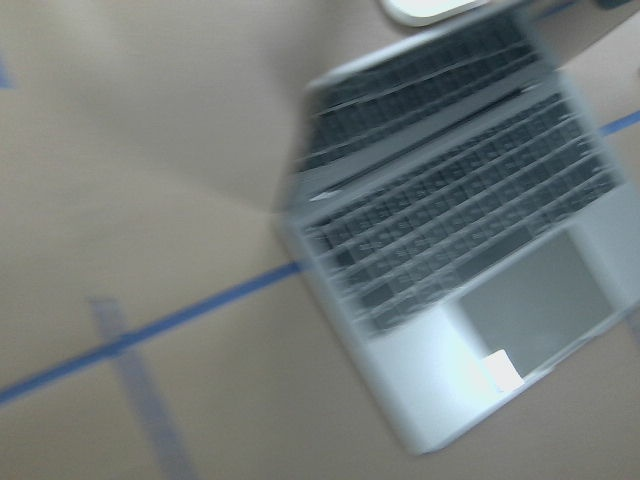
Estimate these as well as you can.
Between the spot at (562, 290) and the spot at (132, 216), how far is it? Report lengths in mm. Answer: ~352 mm
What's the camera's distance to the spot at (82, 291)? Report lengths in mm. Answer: ~330 mm
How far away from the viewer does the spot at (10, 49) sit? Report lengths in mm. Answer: ~345 mm
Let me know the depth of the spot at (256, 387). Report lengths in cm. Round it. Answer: ~34 cm
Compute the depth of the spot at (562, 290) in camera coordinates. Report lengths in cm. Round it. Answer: ~39 cm
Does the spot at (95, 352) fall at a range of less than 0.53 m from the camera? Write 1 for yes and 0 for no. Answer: 1
